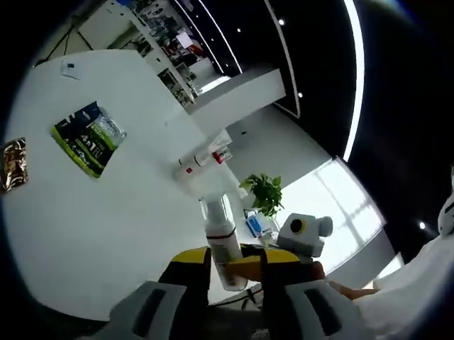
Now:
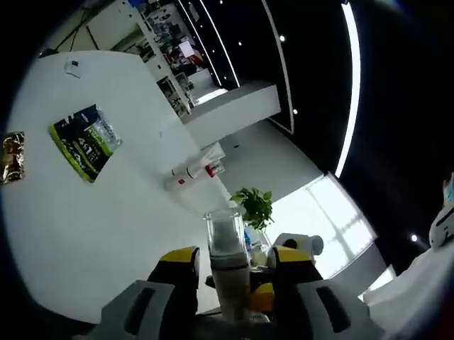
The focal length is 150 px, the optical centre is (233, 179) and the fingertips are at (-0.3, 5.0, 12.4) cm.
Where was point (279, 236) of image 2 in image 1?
[287, 219]
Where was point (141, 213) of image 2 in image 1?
[150, 205]
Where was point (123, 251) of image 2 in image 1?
[132, 245]
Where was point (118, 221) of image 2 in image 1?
[127, 214]
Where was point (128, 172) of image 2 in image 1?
[135, 164]
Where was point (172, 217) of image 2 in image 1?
[182, 207]
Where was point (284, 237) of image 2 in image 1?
[292, 218]
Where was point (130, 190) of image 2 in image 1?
[137, 182]
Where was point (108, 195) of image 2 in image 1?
[115, 189]
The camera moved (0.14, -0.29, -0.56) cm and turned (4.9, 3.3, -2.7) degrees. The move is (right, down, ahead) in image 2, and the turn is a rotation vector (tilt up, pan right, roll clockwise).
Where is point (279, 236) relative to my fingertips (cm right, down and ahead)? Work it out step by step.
Same point in image 1: (287, 219)
Lens distortion: small
With the camera's turn undone = (287, 219) rotated by (-4.9, -3.3, 2.7) degrees = (277, 235)
Disparity in x = 277 - 279 = -2 px, too small to triangulate
Depth ≈ 22.1 cm
Right of the camera ≈ 7.3 cm
Down from the camera ≈ 9.2 cm
From the fingertips = (right, down, depth) - fingertips = (7.3, 9.2, 22.1) - (-0.3, 5.0, 12.4) = (7.6, 4.2, 9.7) cm
Between the fingers? no
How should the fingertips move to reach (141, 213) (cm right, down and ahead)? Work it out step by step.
Same point in image 1: (150, 205)
Lens distortion: too large to triangulate
Depth ≈ 23.1 cm
Right of the camera ≈ -16.8 cm
Down from the camera ≈ 6.2 cm
From the fingertips = (right, down, depth) - fingertips = (-16.8, 6.2, 23.1) - (-0.3, 5.0, 12.4) = (-16.5, 1.2, 10.7) cm
Between the fingers? no
